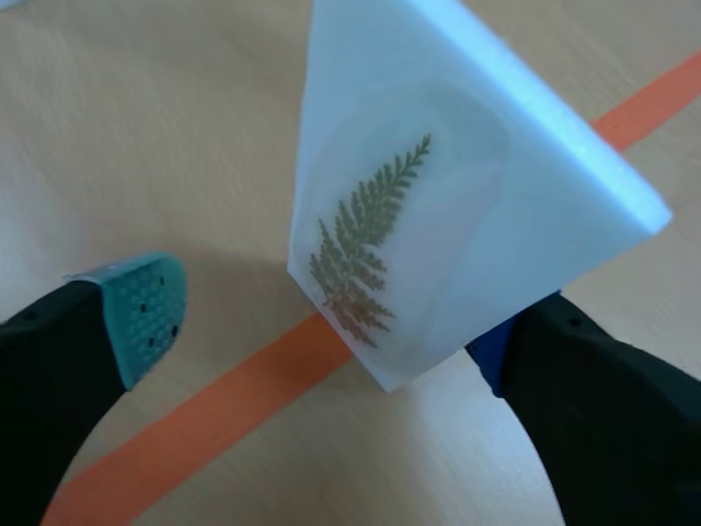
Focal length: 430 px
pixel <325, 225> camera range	11 centimetres.
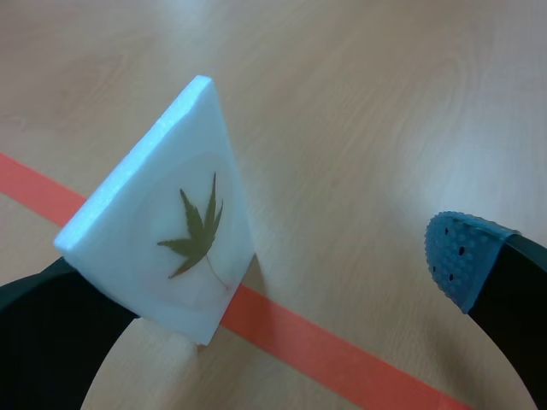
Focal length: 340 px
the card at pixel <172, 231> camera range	9 centimetres.
